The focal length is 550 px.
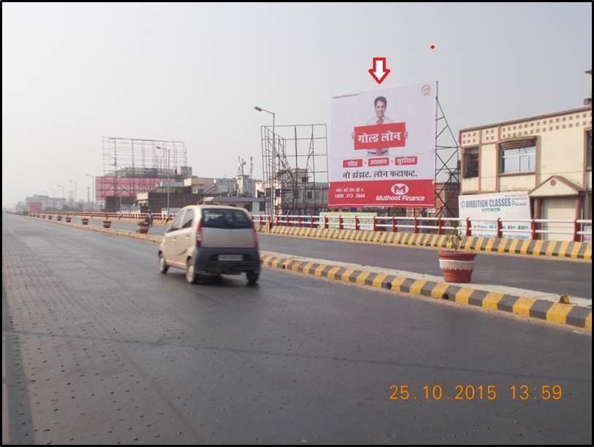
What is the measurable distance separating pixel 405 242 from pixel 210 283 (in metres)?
14.3

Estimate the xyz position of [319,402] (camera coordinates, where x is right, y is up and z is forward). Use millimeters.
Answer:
(183, -1447, 4445)

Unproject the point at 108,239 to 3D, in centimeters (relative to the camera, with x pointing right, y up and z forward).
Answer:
(-1011, -84, 2958)

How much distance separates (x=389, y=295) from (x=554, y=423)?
20.6 feet

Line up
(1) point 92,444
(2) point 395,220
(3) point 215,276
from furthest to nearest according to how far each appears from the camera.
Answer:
(2) point 395,220 → (3) point 215,276 → (1) point 92,444

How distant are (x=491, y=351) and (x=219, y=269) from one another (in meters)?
6.60

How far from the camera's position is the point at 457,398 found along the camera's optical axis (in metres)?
4.59

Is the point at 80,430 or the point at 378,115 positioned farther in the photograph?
the point at 378,115

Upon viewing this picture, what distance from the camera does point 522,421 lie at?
412 centimetres

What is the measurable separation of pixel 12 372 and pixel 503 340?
5.38 metres

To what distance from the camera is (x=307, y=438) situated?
377 cm

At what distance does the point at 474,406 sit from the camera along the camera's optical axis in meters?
4.43

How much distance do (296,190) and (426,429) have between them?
4248 centimetres

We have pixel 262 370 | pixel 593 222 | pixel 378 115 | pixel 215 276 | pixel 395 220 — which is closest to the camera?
pixel 262 370

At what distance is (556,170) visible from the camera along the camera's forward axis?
28359 millimetres

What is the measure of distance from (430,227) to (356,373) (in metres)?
20.3

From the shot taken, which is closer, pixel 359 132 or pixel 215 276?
pixel 215 276

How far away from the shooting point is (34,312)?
326 inches

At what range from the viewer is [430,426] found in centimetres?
402

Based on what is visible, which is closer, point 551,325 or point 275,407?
point 275,407

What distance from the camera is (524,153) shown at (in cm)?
3016

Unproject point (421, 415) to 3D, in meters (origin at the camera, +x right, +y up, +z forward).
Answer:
(0.95, -1.47, 4.23)

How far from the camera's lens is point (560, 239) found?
26.3 metres
